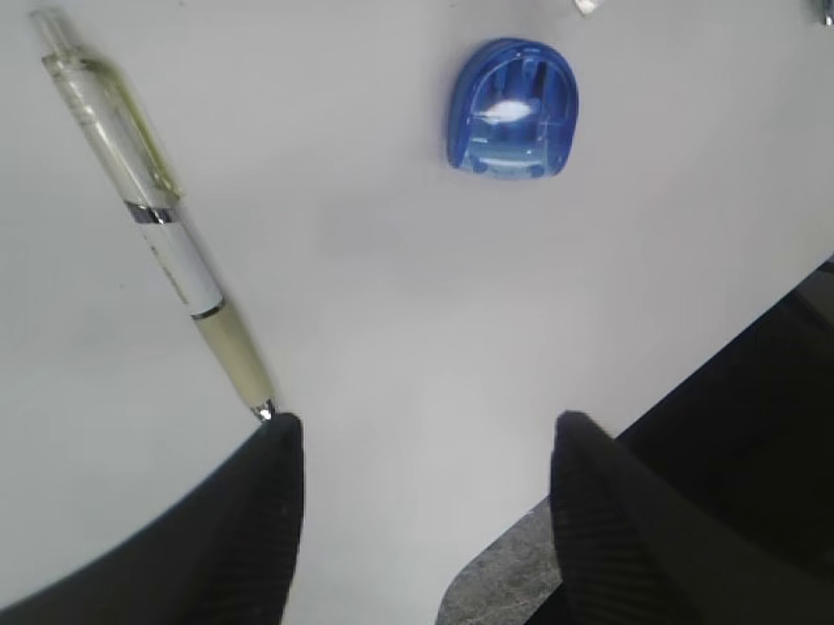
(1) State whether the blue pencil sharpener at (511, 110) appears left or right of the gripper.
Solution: right
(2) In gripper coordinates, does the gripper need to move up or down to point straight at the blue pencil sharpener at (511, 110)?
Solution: up
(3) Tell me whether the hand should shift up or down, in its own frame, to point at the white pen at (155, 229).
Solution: up
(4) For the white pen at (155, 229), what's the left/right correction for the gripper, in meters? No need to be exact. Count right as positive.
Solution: -0.08
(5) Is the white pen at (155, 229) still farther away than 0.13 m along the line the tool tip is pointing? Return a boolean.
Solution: false
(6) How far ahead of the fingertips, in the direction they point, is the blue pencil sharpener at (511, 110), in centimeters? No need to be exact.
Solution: 9
